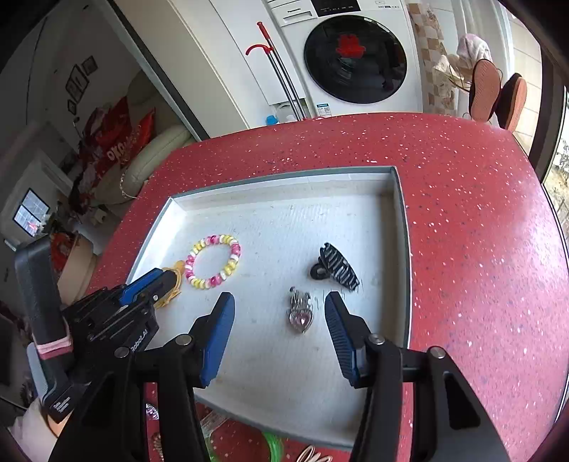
1. Would the pink heart stone go between two walls 3 cm apart?
Yes.
2. what is distance of the pink heart stone to the camera
In cm, please.
The depth is 15.6 cm.
